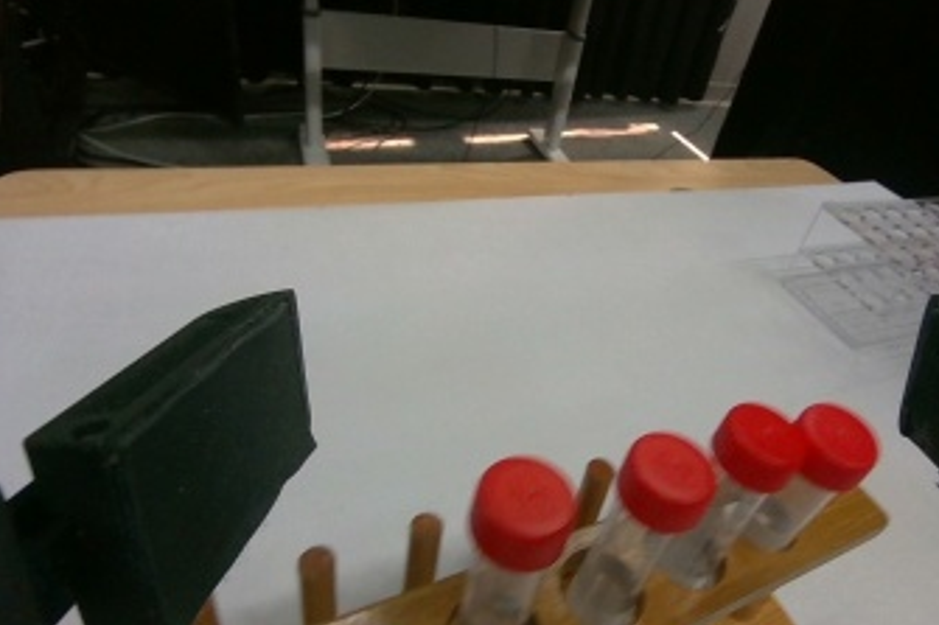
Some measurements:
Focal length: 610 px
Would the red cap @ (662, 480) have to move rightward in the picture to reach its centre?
no
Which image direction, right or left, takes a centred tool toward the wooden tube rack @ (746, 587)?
right
